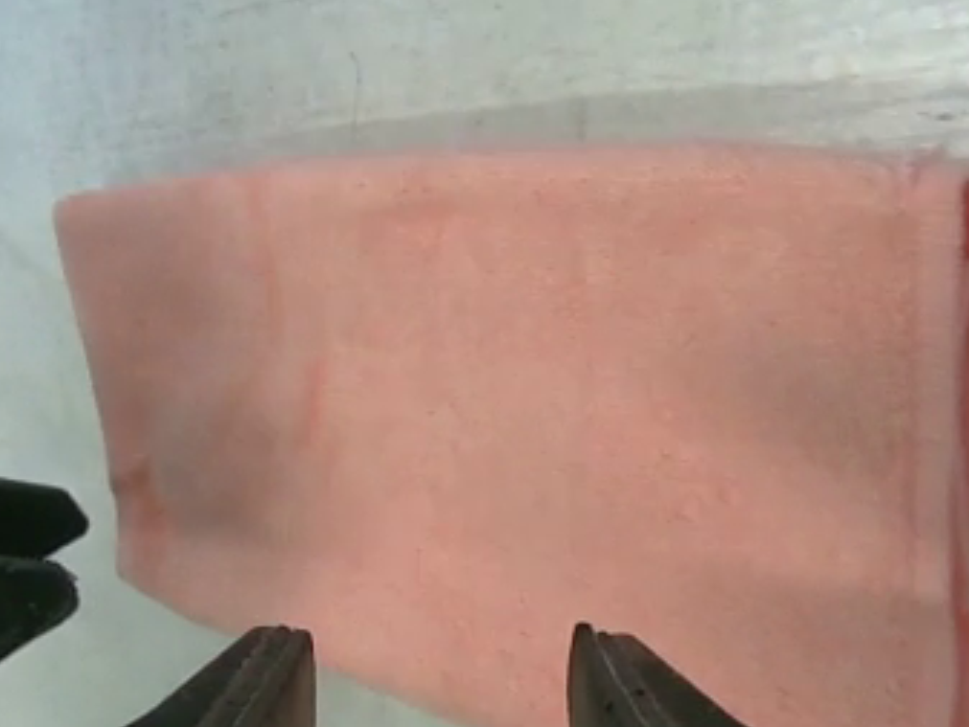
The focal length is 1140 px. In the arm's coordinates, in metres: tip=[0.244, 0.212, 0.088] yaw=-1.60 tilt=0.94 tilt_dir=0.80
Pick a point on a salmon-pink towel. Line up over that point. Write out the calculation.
Salmon-pink towel: at (438, 412)
Spot straight below the gripper: (713, 525)
Error right in the image ≈ -0.068 m
Error up in the image ≈ 0.009 m
Image right, in the arm's axes = (cos(yaw), sin(yaw)) = (cos(-1.60), sin(-1.60)) = (-0.029, -1.000)
Image up, in the arm's axes = (-sin(yaw), cos(yaw)) = (1.000, -0.029)
Move = error right × image right + error up × image up = -0.068 × (-0.029, -1.000) + 0.009 × (1.000, -0.029) = (0.011, 0.068) m
New position = tip + move = (0.244, 0.212) + (0.011, 0.068) = (0.255, 0.280) m
Distance to move = √(0.011² + 0.068²) = 0.069 m
Already lined up (within 0.02 m)? 0.069 ≥ 0.02, so no
